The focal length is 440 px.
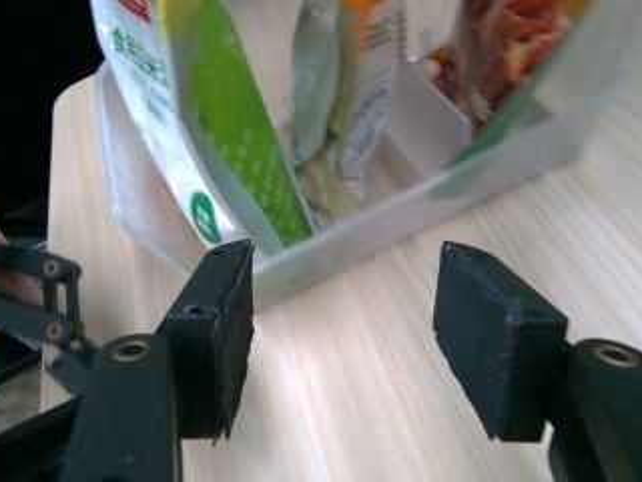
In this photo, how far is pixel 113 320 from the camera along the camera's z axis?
0.259 metres

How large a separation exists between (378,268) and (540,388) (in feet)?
0.530

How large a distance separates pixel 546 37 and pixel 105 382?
0.563 feet

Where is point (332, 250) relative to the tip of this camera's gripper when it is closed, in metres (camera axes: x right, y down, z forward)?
(0.001, -0.002, 0.108)

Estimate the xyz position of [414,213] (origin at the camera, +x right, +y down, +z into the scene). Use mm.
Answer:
(48, -14, 229)

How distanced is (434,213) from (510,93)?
77mm

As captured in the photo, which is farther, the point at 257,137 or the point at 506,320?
the point at 257,137

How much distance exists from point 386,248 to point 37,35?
2.762 feet

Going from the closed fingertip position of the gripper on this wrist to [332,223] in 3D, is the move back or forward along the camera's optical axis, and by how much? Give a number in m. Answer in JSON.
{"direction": "forward", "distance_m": 0.103}

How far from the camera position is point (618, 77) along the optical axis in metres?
0.257

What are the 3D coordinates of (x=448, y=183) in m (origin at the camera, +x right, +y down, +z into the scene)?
(0.059, -0.027, 0.207)

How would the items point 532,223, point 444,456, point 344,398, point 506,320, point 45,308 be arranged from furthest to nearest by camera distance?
point 532,223
point 344,398
point 444,456
point 45,308
point 506,320

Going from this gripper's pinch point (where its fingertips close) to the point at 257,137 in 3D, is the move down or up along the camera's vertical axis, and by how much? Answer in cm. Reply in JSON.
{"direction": "up", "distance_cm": 5.1}

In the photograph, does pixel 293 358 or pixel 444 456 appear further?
pixel 293 358

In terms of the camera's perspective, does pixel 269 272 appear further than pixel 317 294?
No

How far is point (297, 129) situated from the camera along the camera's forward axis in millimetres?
202

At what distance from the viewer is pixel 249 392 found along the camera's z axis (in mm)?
217

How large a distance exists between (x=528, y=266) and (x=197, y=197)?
160mm

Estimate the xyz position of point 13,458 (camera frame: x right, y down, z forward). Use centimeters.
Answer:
(-4.4, 3.1, 6.0)

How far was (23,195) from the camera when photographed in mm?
1019

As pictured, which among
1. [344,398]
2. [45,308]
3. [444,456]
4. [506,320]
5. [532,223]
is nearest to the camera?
[506,320]

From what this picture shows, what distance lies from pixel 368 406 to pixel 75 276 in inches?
5.37

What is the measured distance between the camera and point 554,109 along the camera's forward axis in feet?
0.835

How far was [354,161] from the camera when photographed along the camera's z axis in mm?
211

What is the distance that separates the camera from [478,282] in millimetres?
84

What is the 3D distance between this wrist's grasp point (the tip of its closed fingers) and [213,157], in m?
0.084

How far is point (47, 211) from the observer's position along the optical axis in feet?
3.818
